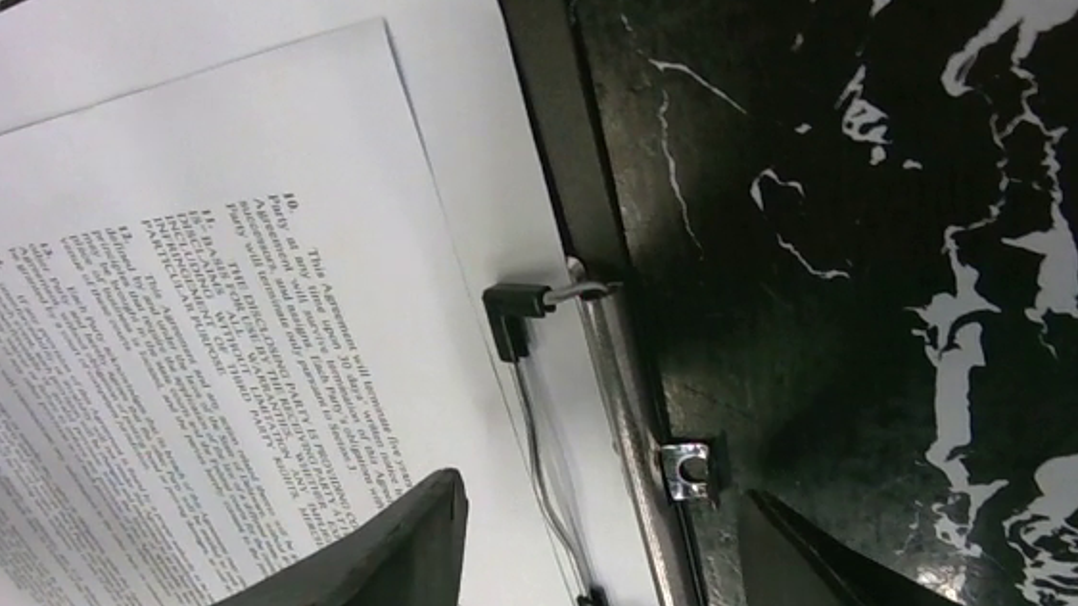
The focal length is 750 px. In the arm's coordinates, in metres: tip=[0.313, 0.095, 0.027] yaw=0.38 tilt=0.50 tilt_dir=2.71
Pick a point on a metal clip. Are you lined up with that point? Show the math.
Metal clip: pixel (624, 417)
Where the gripper would land: (620, 461)
Gap right in the image ≈ 0.001 m
Gap up in the image ≈ 0.011 m
Image right, in the arm's axes = (cos(yaw), sin(yaw)) = (cos(0.38), sin(0.38)) = (0.929, 0.371)
Image up, in the arm's axes = (-sin(yaw), cos(yaw)) = (-0.371, 0.929)
Move = gap right × image right + gap up × image up = 0.001 × (0.929, 0.371) + 0.011 × (-0.371, 0.929) = (-0.003, 0.011) m
Goal = tip + move = (0.313, 0.095) + (-0.003, 0.011) = (0.310, 0.106) m
Distance to move = √((-0.003)² + 0.011²) = 0.011 m
Lined up (within 0.02 m)? 0.011 < 0.02, so yes
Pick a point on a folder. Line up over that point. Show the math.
Folder: pixel (580, 225)
Where the gripper would land: (620, 461)
Gap right in the image ≈ -0.007 m
Gap up in the image ≈ 0.051 m
Image right, in the arm's axes = (cos(yaw), sin(yaw)) = (cos(0.38), sin(0.38)) = (0.929, 0.371)
Image up, in the arm's axes = (-sin(yaw), cos(yaw)) = (-0.371, 0.929)
Move = gap right × image right + gap up × image up = -0.007 × (0.929, 0.371) + 0.051 × (-0.371, 0.929) = (-0.025, 0.045) m
Goal = tip + move = (0.313, 0.095) + (-0.025, 0.045) = (0.288, 0.140) m
Distance to move = √((-0.025)² + 0.045²) = 0.051 m
Lined up already (within 0.02 m)? 0.051 ≥ 0.02, so no
